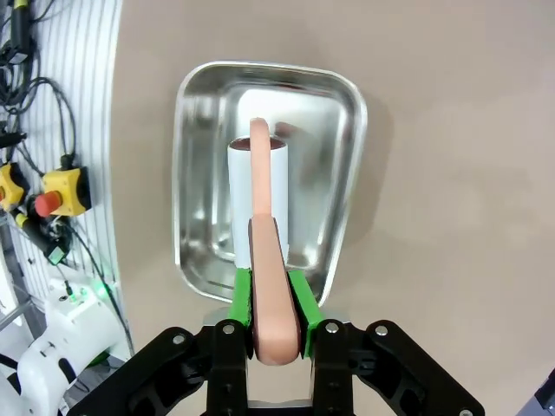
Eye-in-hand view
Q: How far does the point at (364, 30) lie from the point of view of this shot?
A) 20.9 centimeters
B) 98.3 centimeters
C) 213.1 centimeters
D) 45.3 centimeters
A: A) 20.9 centimeters
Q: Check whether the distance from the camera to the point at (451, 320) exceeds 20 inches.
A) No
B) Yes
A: A) No
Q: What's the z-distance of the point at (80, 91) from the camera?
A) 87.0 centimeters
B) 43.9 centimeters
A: B) 43.9 centimeters
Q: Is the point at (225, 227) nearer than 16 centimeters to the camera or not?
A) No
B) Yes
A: A) No
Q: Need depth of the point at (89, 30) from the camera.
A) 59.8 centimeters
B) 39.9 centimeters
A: B) 39.9 centimeters
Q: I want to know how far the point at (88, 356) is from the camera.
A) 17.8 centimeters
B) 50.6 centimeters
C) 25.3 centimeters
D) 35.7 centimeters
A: B) 50.6 centimeters
